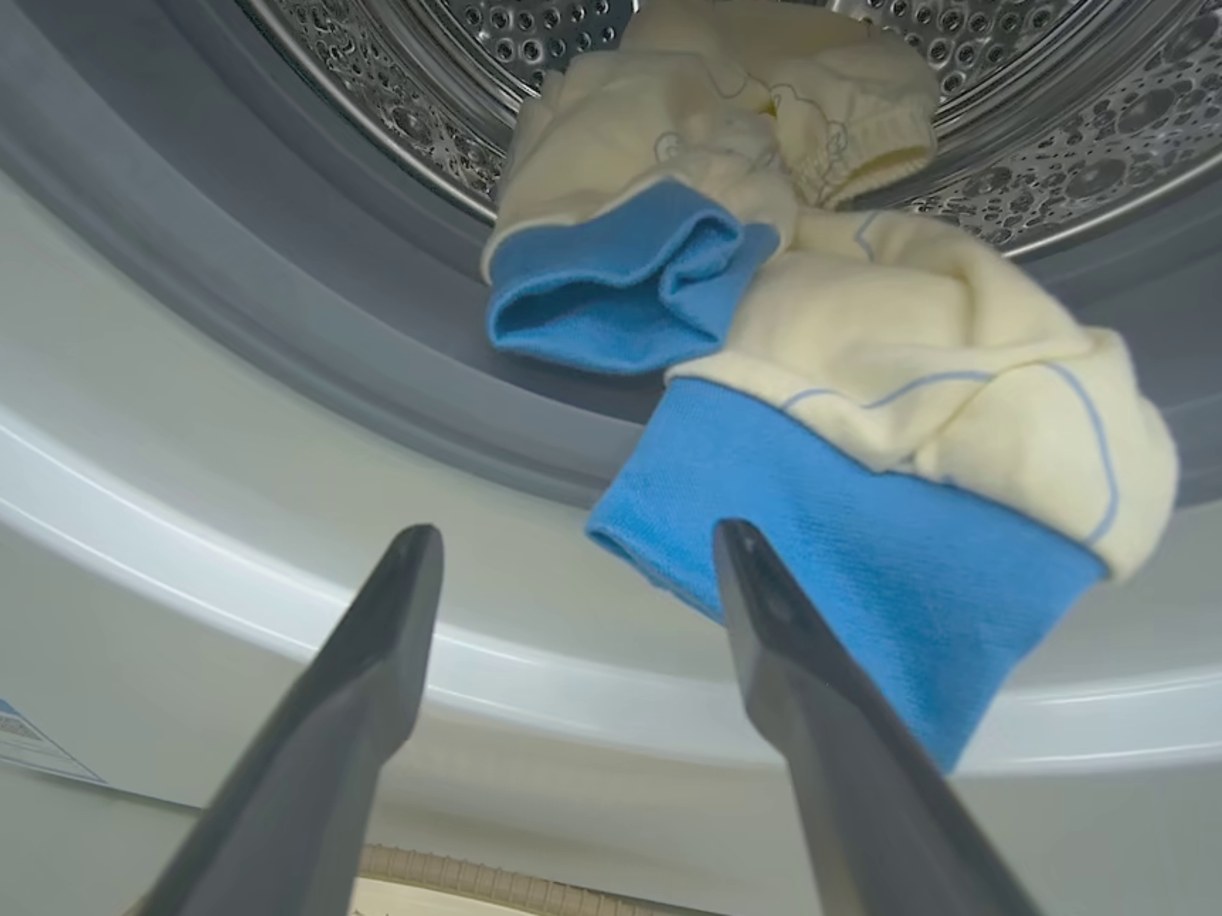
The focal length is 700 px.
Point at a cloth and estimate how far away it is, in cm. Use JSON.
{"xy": [939, 580], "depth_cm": 12.5}
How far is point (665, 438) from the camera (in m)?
0.145
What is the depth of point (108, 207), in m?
0.132
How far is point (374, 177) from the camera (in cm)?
19.9
